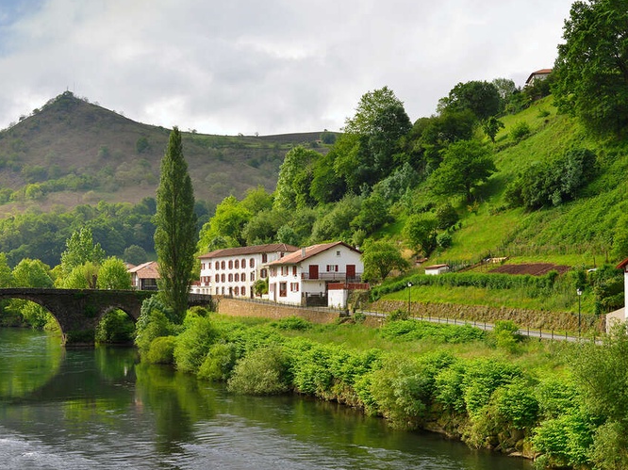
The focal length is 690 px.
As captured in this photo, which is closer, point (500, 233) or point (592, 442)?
point (592, 442)

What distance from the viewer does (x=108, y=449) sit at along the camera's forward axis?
1275 inches

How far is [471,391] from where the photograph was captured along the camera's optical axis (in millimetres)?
32128

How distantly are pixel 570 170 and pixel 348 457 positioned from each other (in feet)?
164

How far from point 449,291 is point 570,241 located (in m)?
12.4

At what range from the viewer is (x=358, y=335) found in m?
52.2

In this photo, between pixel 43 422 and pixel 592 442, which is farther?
pixel 43 422

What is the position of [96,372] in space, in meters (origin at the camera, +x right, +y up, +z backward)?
(-18.90, -11.98, -59.92)

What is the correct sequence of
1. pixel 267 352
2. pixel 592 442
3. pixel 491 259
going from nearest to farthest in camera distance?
1. pixel 592 442
2. pixel 267 352
3. pixel 491 259

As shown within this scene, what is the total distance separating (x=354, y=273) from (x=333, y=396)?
3700 centimetres

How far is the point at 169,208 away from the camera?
7123cm

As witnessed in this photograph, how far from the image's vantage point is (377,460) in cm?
2971

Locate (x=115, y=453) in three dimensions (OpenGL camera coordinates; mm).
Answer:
(-9153, -10094, -31679)

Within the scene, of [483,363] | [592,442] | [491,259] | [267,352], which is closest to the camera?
[592,442]

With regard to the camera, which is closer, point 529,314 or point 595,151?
point 529,314

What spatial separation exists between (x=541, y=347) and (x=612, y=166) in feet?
126

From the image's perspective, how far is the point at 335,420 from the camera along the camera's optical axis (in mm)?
37743

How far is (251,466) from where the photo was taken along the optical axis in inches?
1149

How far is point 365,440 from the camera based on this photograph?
33.3 m

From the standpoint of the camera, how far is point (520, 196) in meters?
76.0

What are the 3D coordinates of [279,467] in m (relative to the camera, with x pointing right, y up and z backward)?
(-1.46, -9.86, -28.94)

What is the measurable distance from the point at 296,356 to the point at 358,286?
24956mm

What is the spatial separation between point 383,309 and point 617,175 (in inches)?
1066
